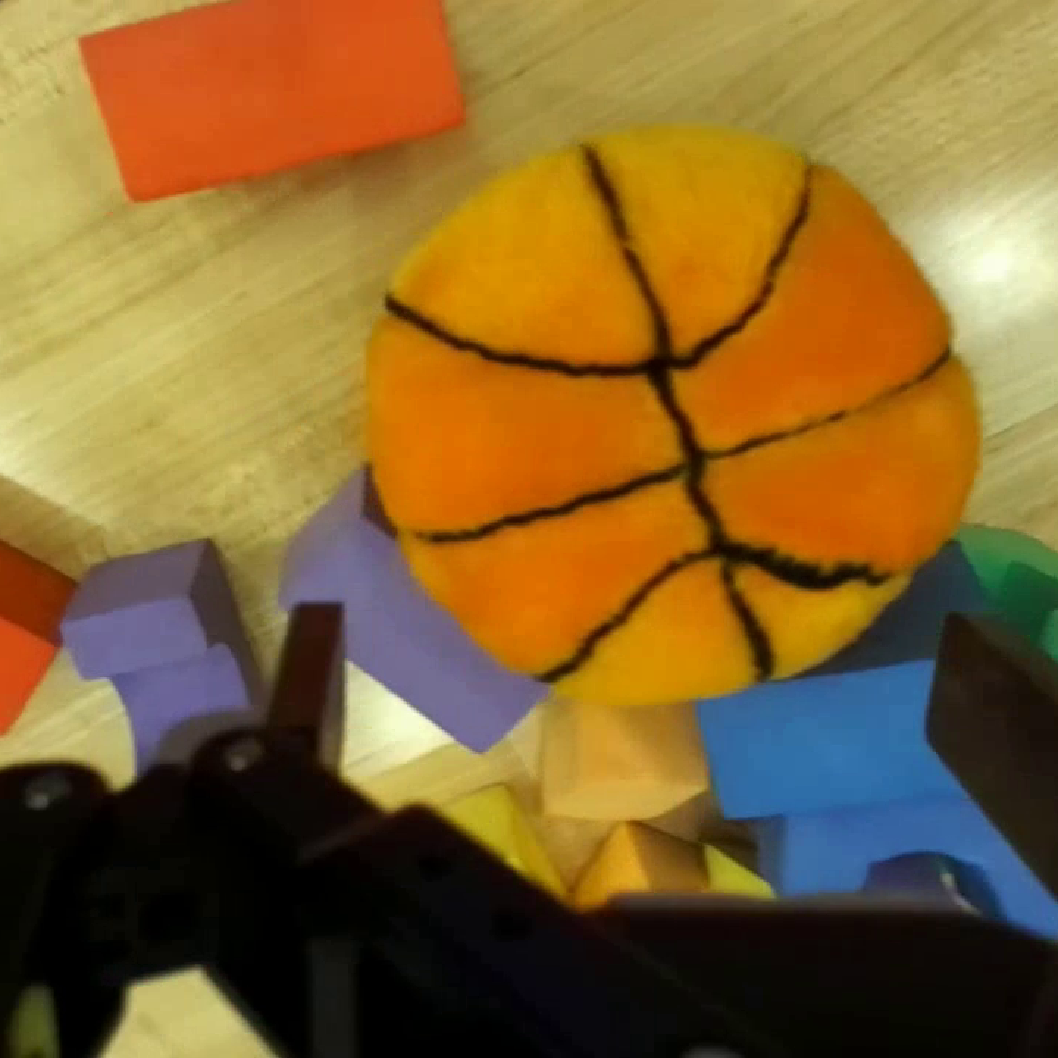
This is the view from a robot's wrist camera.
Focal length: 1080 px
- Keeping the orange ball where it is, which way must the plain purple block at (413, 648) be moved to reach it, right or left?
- Right.
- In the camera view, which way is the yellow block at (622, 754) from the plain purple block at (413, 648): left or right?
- Right.
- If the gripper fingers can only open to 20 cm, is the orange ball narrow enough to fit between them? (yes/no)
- Yes.
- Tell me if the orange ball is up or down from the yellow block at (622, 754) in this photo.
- Up.
